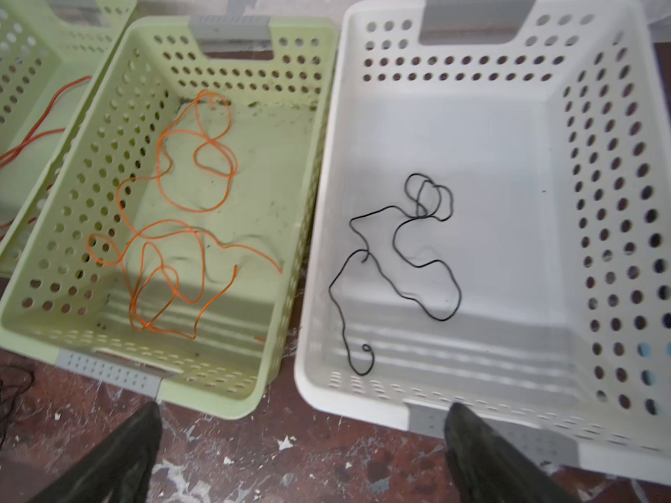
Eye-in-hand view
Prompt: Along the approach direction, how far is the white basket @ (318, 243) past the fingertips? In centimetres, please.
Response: Something like 10.6 centimetres.

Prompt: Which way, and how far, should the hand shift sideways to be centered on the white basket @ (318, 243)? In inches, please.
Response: It's 0.6 inches right.

